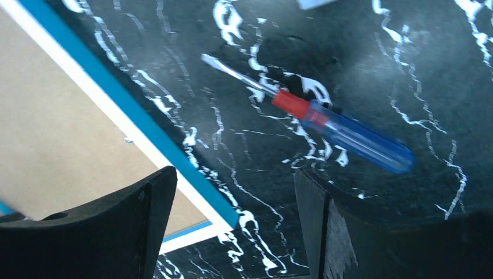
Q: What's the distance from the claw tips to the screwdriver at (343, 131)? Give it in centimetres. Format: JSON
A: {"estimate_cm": 8.0}
